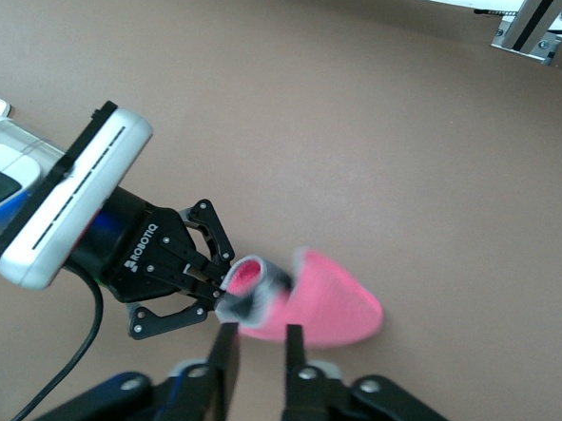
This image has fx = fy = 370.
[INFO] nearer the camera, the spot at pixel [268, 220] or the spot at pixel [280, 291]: the spot at pixel [280, 291]
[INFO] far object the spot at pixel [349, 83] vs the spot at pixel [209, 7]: the spot at pixel [209, 7]
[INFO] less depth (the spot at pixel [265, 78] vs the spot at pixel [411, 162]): the spot at pixel [411, 162]
